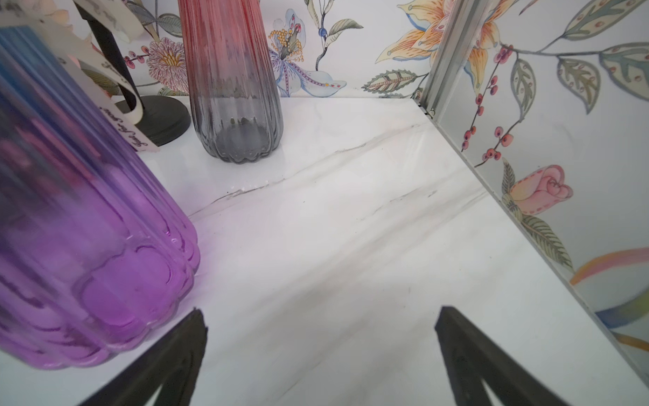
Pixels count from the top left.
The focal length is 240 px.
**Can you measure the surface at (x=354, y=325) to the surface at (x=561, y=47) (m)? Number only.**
0.361

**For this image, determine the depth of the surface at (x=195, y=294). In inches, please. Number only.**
7.0

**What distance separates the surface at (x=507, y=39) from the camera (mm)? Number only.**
326

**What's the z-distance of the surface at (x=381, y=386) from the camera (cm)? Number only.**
15.3

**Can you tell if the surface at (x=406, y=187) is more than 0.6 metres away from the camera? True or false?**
False

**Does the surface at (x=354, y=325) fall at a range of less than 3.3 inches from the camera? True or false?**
False

